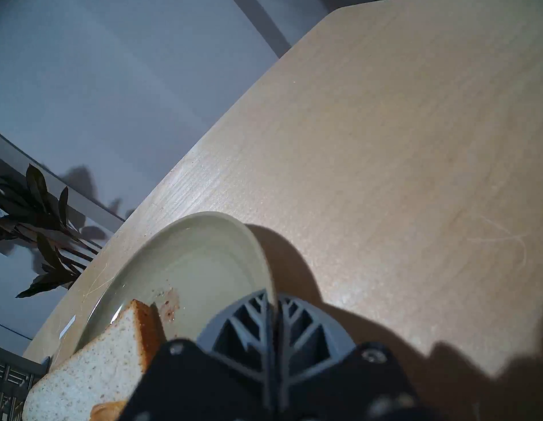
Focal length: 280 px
1. In this image, is the bread located at (x=83, y=389) over 3 inches away from the camera? Reply YES or NO.
YES
2. Tell me the distance from the viewpoint to the spot at (x=467, y=345). Measure in inches. No need to be exact.
3 inches
3. Which has the larger depth value, the spot at (x=215, y=252) or the spot at (x=132, y=177)?
The spot at (x=132, y=177)
4. At what distance from the camera does the spot at (x=180, y=230) appear in inches? No need to be exact.
8 inches
5. please estimate depth for the spot at (x=29, y=25)
Measure in inches. No need to be exact.
42 inches
6. Distance, the bread located at (x=83, y=389) to the spot at (x=352, y=389) in inches? No need to be exact.
6 inches
